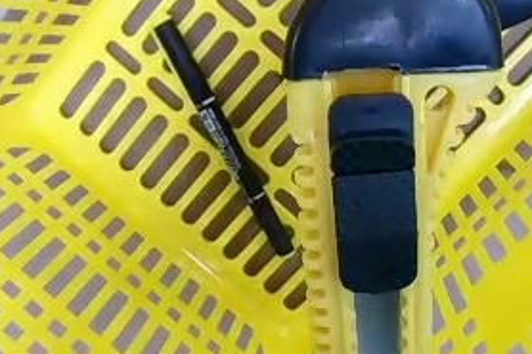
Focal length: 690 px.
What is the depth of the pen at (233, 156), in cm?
33.0
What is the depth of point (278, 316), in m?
0.36
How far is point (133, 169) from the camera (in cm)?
33.6
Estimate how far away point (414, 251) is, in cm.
11.9
